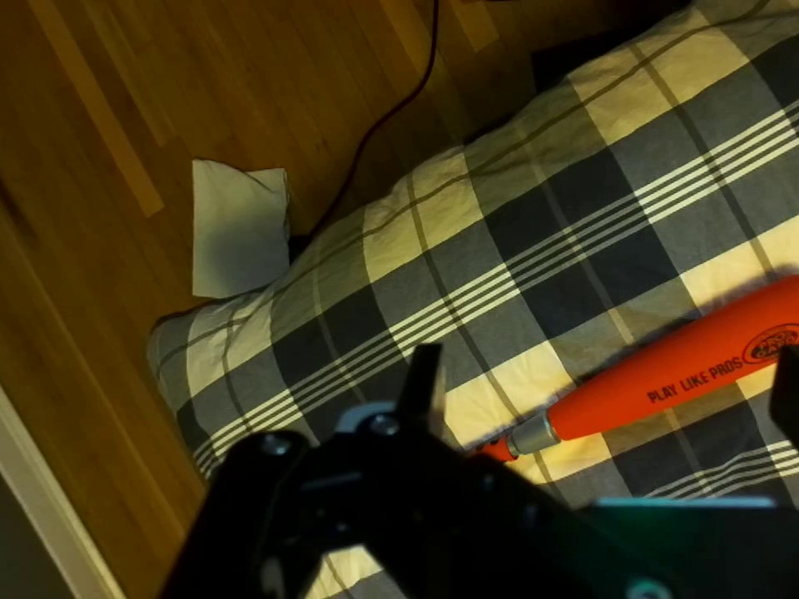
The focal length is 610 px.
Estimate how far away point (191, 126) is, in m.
1.411
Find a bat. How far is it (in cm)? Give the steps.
Pixel: (687, 366)
Endpoints: (640, 348), (668, 408)
Apparent span = sqrt((668 - 640)^2 + (408 - 348)^2) = 66 px
Real span: about 6.7 cm
Depth = focal length * real span / apparent span = 610 * 6.7 / 66 = 61.9 cm
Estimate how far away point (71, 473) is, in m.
1.699
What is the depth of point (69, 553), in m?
1.686
